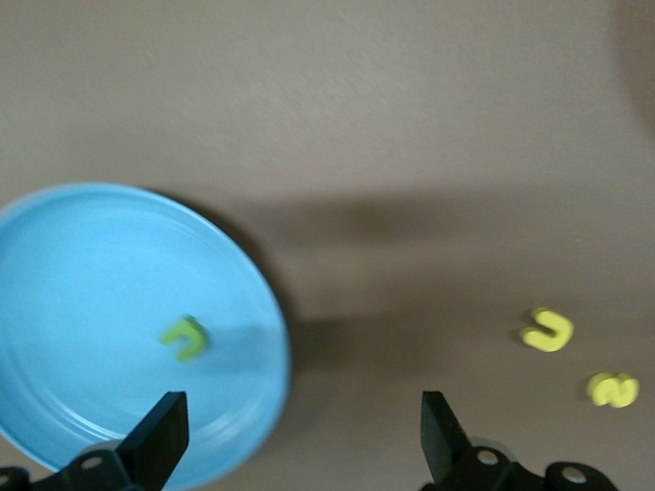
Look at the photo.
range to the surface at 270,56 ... 0.217 meters
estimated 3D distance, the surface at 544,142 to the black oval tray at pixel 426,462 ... No black oval tray in this image
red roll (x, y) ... Not visible
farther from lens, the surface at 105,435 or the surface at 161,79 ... The surface at 105,435
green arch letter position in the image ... 188,335
